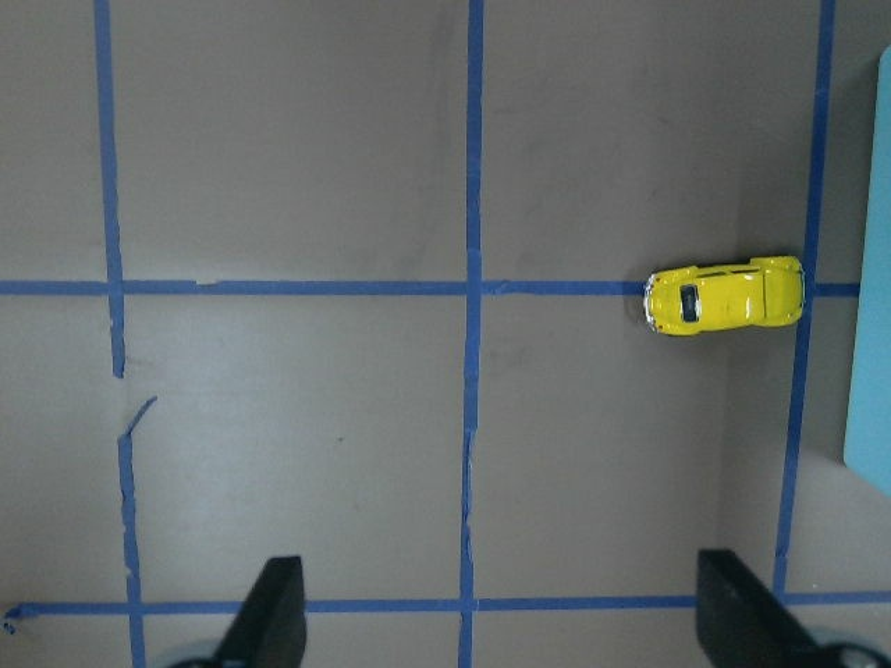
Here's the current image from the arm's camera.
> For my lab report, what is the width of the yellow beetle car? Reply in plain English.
The yellow beetle car is approximately 42 millimeters in width.
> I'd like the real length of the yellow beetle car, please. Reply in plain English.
The span of the yellow beetle car along its longest direction is 106 millimeters.
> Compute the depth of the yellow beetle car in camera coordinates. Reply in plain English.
From the lens, the yellow beetle car is about 426 millimeters away.
